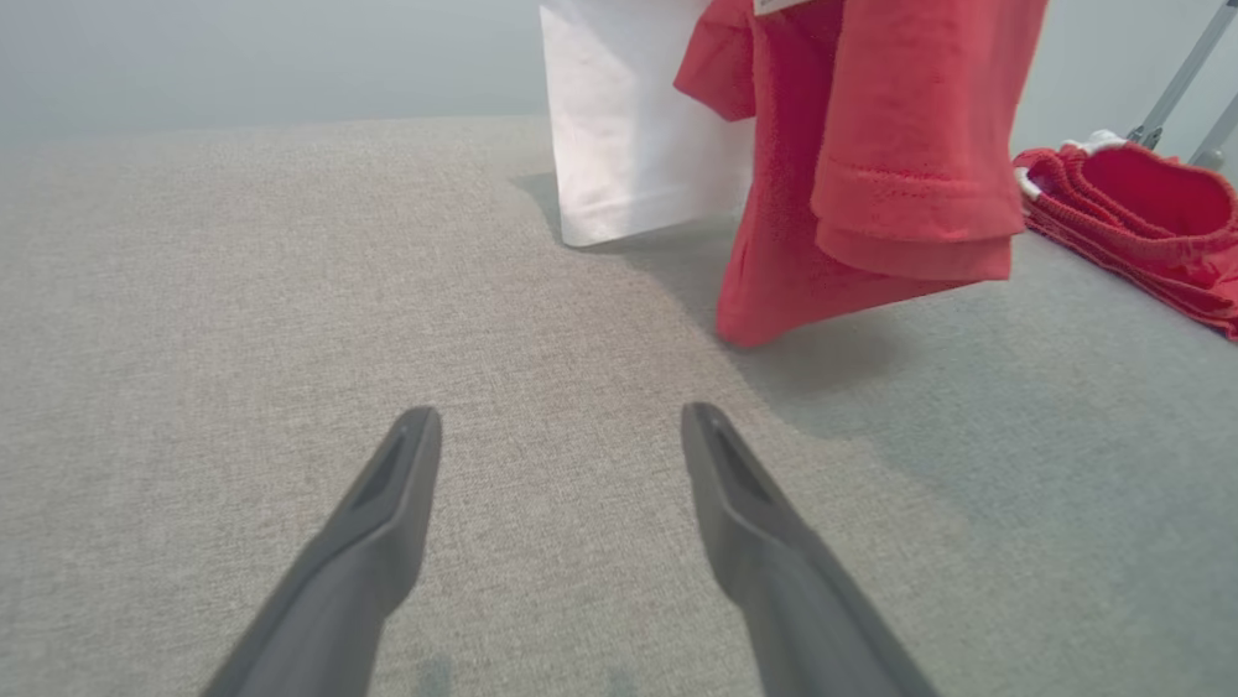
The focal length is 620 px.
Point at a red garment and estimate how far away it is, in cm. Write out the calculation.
Pixel: (1142, 211)
Endpoints: (1131, 280), (1193, 167)
Size in the image = √((1193 − 1131)² + (280 − 167)²) = 129 px
True size ≈ 6.9 cm
Depth = focal length × true size ÷ size in the image = 620 × 6.9 ÷ 129 = 33.2 cm
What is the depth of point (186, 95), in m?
0.56
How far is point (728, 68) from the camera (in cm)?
23.1
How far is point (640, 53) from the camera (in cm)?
25.3
